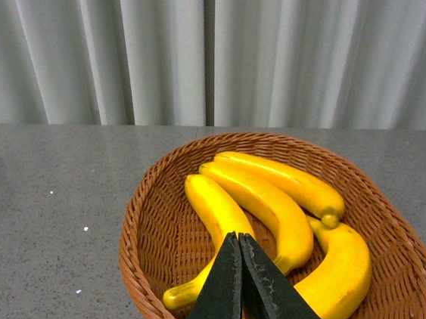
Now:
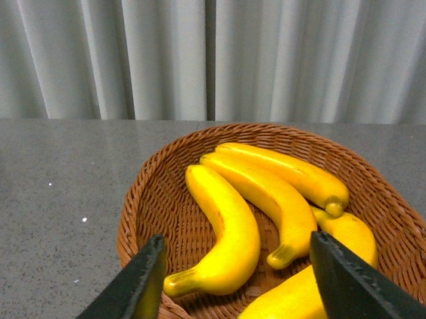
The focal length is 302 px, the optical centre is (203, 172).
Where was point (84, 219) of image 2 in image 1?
[85, 228]
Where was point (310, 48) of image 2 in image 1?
[308, 54]
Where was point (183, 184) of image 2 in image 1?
[182, 193]
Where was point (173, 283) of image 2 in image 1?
[173, 297]
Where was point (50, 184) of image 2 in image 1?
[51, 192]
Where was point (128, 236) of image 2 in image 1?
[129, 249]
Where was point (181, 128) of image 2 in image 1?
[181, 134]
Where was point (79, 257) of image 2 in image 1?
[81, 267]
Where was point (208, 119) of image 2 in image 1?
[207, 124]
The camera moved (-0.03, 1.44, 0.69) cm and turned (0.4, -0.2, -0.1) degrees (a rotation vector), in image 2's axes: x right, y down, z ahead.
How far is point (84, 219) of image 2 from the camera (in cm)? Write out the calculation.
Same point in image 1: (85, 228)
Lens distortion: small
Corrected for the turn = (85, 228) rotated by (-0.4, 0.2, 0.1) degrees = (86, 230)
Shift in y = 230 − 219 = 11 px
Pixels from centre = 230 − 172 = 58 px
Depth = (focal length × move down − pixels from centre × move ahead) ÷ shift = (302 × 1.44 − 58 × 0.69) ÷ 11 = (434.88 − 40.02) ÷ 11 = 394.86 ÷ 11 = 35.9 cm
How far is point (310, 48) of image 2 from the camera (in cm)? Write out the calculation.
Same point in image 1: (308, 54)
Lens distortion: small
Corrected for the turn = (308, 54) rotated by (-0.4, 0.2, 0.1) degrees = (309, 56)
Shift in y = 56 − 48 = 8 px, too small to triangulate
Estimated depth ≈ 59.7 cm
